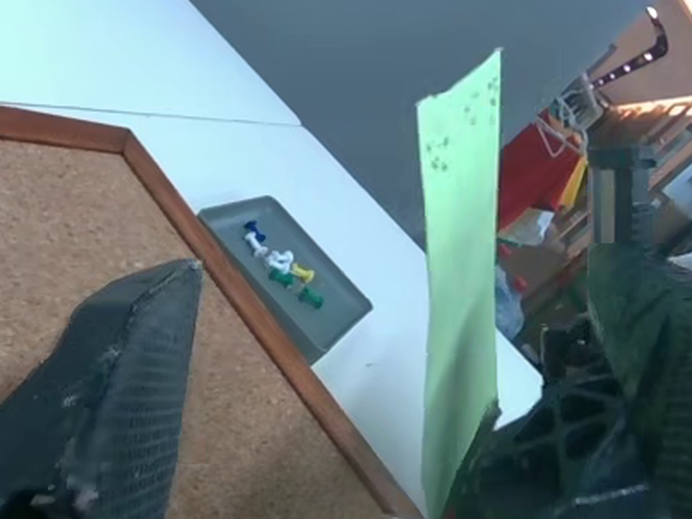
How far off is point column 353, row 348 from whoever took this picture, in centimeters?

It's 37.1 cm away.

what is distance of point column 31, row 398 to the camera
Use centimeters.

6.7 cm or so.

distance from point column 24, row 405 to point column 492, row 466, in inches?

2.5 in

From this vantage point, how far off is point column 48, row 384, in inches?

That's 2.7 in.

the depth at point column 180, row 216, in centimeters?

29.1 cm from the camera.

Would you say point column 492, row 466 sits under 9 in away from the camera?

Yes.

